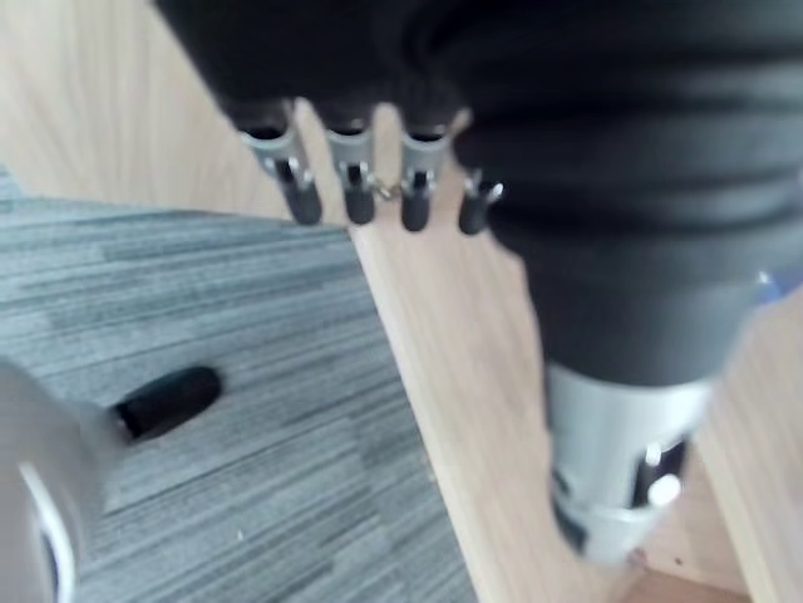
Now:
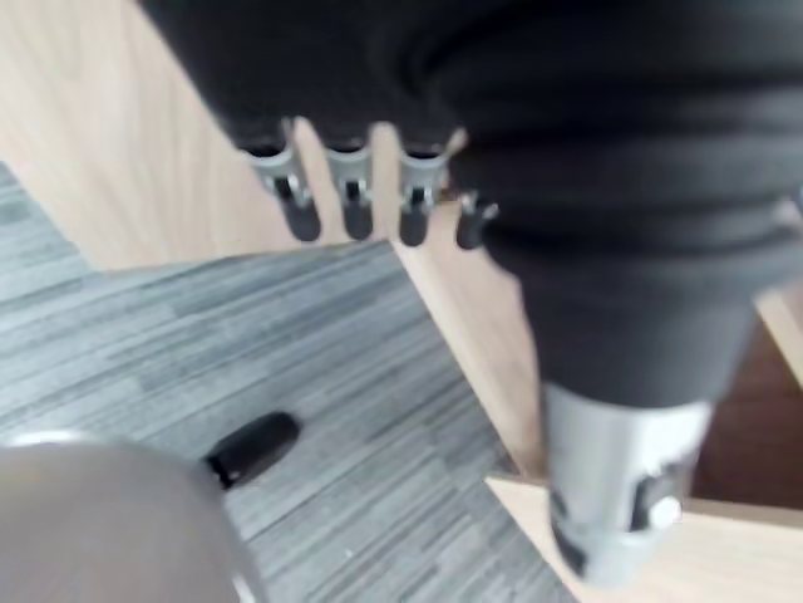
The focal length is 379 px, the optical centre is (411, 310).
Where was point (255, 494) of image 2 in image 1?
[152, 456]
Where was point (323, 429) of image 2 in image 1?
[240, 403]
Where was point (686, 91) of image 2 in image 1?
on the gripper
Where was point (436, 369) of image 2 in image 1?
[371, 365]
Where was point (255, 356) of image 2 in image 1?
[182, 316]
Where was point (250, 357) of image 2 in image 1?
[176, 316]
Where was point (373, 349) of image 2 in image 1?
[310, 333]
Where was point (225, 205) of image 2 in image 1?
[167, 147]
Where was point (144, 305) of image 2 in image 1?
[73, 242]
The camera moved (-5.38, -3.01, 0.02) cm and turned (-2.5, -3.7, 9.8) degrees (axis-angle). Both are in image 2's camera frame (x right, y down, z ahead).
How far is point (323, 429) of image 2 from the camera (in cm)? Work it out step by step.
Match in image 1: (240, 403)
Lens distortion: small
With the camera's turn undone = (240, 403) rotated by (2.5, 3.7, -9.8) degrees = (286, 408)
Disparity in x = 286 - 323 = -37 px
Pixels from centre = 286 - 411 = -125 px
Depth = (focal length * move right - pixels from centre * move ahead) / disparity = (379 * (-5.38) - (-125) * 0.02) / (-37) = (-2039.02 - (-2.5)) / (-37) = -2036.52 / (-37) = 55.0 cm
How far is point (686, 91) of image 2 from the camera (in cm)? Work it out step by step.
Match in image 1: it moves with the camera, so can't triangulate
Estimated depth ~ 3.9 cm
